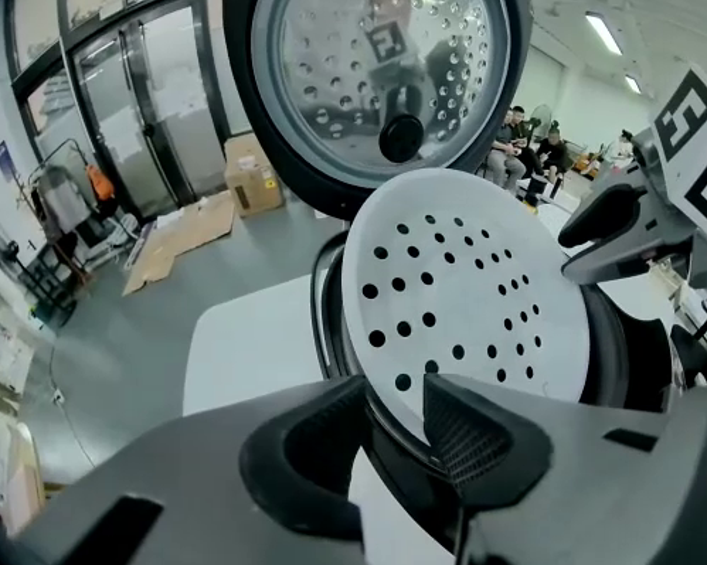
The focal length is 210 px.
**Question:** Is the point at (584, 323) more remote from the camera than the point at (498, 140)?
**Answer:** No

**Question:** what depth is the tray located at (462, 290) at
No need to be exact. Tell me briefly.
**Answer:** About 146 millimeters.

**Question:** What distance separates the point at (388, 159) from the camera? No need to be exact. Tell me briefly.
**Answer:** Around 179 millimeters.

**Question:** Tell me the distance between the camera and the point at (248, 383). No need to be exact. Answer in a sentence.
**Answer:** That's 312 millimeters.

